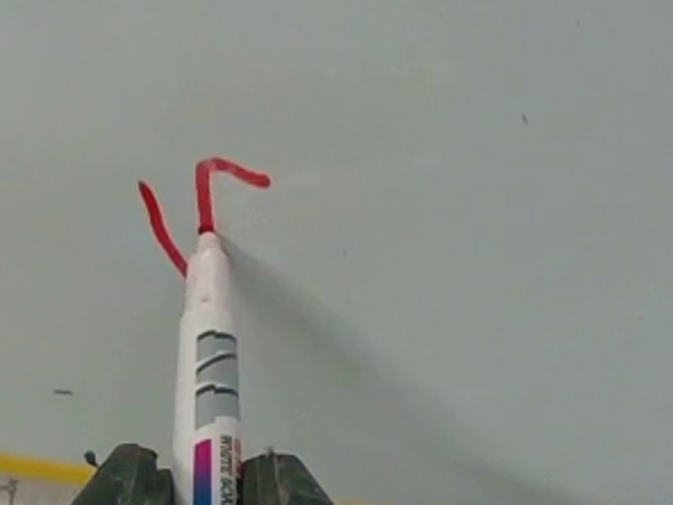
Looking at this photo, what's the depth of the marker at (x=210, y=403)? Round it. Answer: 15 cm
How far from the camera would you say the spot at pixel (x=3, y=148) is? Round it. Answer: 21 cm
Tell me the distance between the camera and the spot at pixel (x=364, y=221). Round it. Answer: 18 cm
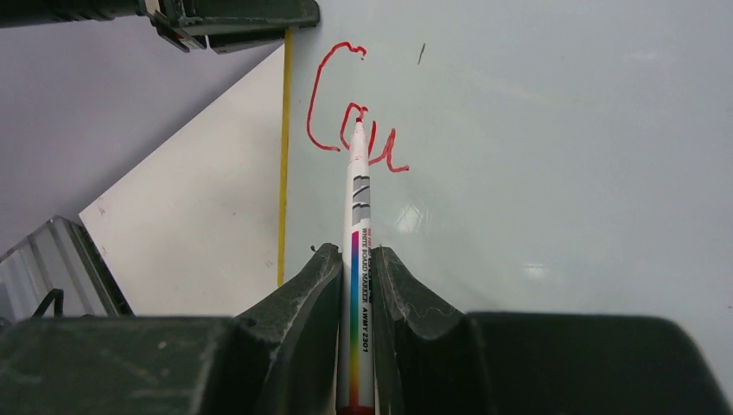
Looking at this photo, what's the depth of the spot at pixel (x=37, y=168)? Round it. Answer: 46 cm
How far from the camera would you say the white board marker at (x=357, y=216) is? Round it. Answer: 14 cm
Tell me the distance between the camera and the spot at pixel (x=269, y=67). Round it. Answer: 56 cm
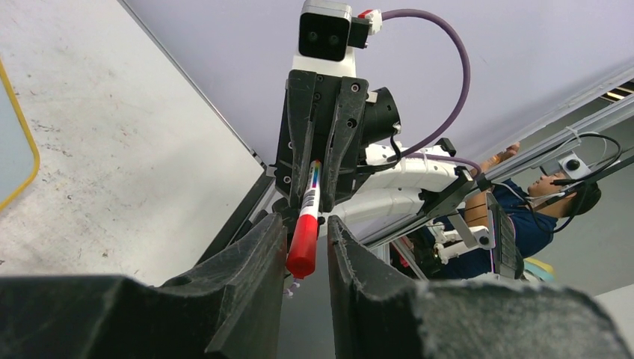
Looking at this photo, what's the depth of the red cap at (x=303, y=242)? Round it. Answer: 14 cm
How far from the camera would you say the spot at pixel (x=318, y=181) is? Round it. Answer: 22 cm
Tell me the distance between the camera and the spot at pixel (x=614, y=42). Round it. Answer: 63 cm
